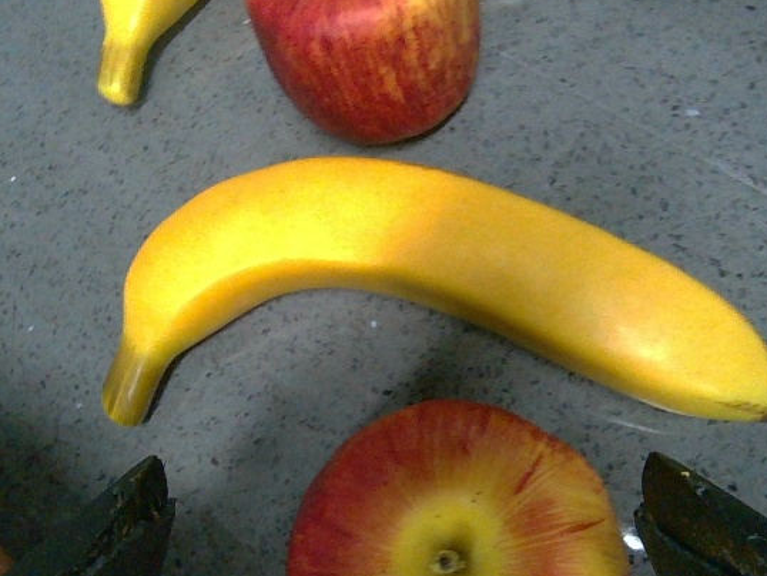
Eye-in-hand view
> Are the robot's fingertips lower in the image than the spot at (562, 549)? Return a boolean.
false
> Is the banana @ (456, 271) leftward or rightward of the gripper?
right
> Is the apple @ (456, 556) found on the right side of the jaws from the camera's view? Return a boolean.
true
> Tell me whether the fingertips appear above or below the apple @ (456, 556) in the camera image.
above
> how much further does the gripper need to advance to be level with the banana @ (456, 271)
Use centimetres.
6.2cm
